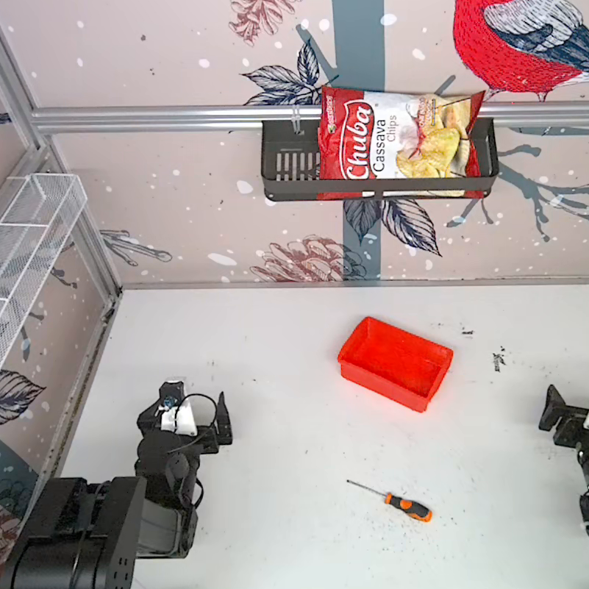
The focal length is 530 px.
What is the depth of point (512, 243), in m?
1.207
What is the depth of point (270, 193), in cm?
93.9
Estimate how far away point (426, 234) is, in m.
1.193
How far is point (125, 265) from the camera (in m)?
1.230
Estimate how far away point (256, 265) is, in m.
1.241
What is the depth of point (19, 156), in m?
0.947
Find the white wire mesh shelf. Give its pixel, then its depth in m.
(7, 269), 0.827 m
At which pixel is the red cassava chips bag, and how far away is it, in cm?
(365, 133), 89.0 cm
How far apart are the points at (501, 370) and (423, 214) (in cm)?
36.8
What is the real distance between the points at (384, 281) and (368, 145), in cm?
43.4
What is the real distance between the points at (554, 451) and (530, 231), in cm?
49.0
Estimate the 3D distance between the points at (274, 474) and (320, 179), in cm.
52.3
